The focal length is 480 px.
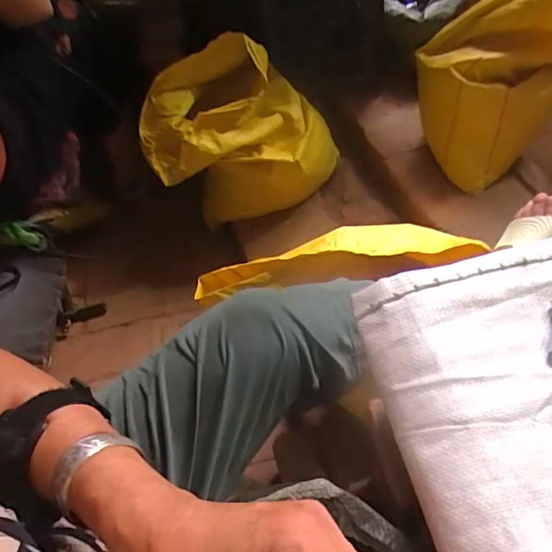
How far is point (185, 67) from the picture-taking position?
0.89m

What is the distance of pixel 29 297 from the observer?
787mm

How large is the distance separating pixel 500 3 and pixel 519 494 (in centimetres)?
95.7

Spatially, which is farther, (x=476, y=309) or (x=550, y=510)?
(x=476, y=309)

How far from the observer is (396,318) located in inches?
11.90

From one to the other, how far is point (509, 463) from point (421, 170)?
901 millimetres

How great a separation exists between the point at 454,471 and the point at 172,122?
2.778 ft

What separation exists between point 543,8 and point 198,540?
1020 millimetres

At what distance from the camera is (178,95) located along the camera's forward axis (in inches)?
38.02

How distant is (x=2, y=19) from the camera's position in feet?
2.66

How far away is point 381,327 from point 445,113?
0.82m

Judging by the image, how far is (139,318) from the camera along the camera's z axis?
1.01 m

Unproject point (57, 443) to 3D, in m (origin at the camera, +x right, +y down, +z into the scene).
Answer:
(-0.123, 0.095, 0.268)

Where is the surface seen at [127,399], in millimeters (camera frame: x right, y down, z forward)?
(-129, 108, 413)

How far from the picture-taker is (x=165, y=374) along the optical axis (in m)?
0.42

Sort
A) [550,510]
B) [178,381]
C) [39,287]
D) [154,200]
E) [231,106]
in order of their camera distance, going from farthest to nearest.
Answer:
1. [154,200]
2. [231,106]
3. [39,287]
4. [178,381]
5. [550,510]

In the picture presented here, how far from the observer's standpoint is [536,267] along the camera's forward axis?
0.32 meters

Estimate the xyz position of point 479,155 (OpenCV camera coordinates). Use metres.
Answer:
(0.420, -0.248, 0.980)

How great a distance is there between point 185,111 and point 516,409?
35.68 inches

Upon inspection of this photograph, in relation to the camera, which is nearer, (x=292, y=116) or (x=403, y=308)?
(x=403, y=308)

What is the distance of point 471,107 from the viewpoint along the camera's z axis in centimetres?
94.6

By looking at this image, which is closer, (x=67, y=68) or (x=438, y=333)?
(x=438, y=333)

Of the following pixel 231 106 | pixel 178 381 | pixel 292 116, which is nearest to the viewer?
pixel 178 381
